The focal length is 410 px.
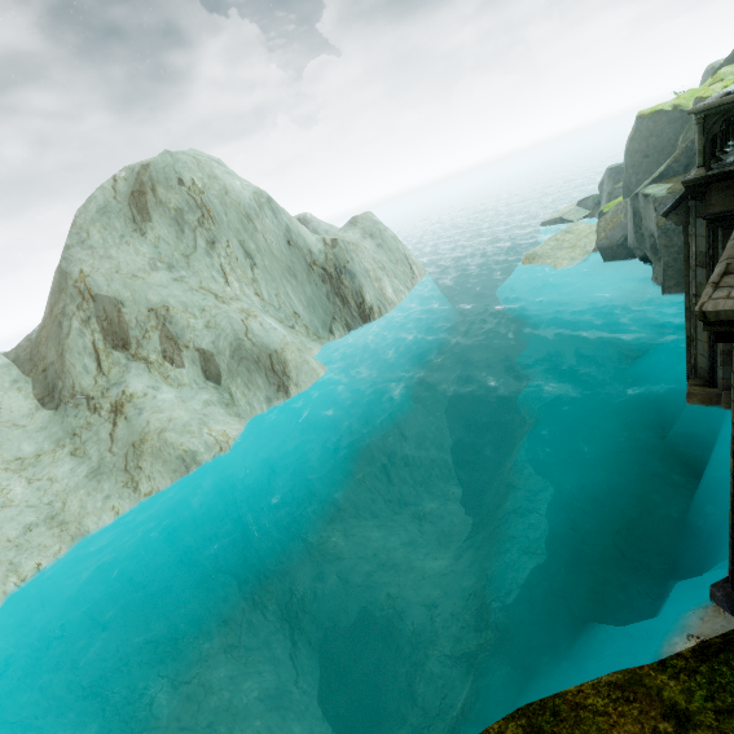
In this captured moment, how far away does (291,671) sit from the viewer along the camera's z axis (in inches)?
586

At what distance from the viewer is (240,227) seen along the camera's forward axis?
2544cm

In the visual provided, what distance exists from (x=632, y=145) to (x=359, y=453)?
2373 cm

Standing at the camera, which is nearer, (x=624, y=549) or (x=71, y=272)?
(x=624, y=549)

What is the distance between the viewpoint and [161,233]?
919 inches

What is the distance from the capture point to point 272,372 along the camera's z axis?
68.9 feet

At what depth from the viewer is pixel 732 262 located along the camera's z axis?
486 cm

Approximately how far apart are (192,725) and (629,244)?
85.1 ft

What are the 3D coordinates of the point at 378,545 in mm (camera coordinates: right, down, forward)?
(524, 7807, 17778)

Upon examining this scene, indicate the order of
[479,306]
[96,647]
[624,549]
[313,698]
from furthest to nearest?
1. [479,306]
2. [313,698]
3. [96,647]
4. [624,549]

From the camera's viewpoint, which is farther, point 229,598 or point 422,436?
point 422,436

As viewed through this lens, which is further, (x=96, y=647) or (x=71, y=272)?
(x=71, y=272)

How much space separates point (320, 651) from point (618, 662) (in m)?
12.0

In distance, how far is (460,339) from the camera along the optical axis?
33.8 metres

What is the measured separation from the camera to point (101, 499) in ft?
52.4

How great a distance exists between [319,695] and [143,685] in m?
5.91

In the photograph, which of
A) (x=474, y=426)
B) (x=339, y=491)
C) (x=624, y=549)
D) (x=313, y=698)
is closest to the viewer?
(x=624, y=549)

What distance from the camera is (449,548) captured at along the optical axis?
17686 mm

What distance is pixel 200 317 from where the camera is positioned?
21.5m

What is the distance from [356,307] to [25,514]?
19.9m

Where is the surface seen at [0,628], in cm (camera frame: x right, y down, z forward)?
(-1126, 806, 1266)

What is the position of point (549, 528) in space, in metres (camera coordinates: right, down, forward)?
(6.00, 5.32, 13.30)

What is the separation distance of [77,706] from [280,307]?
1969cm
